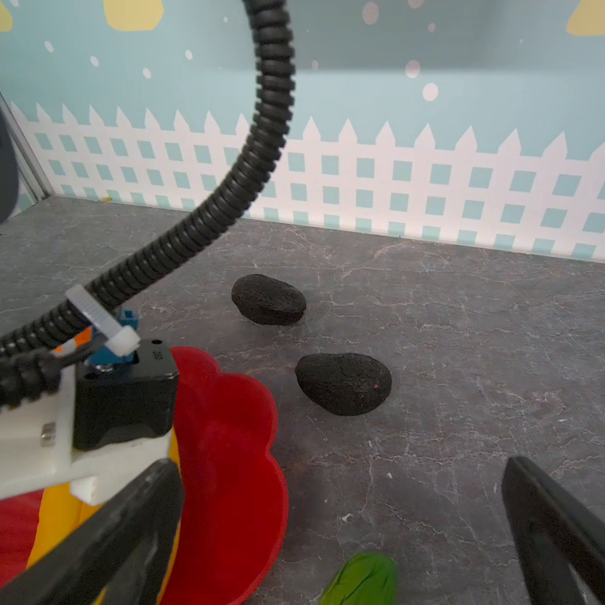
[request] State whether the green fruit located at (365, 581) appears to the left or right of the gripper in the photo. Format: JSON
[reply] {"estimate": "right"}
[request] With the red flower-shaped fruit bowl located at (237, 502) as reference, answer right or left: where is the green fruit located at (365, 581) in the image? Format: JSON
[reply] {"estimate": "right"}
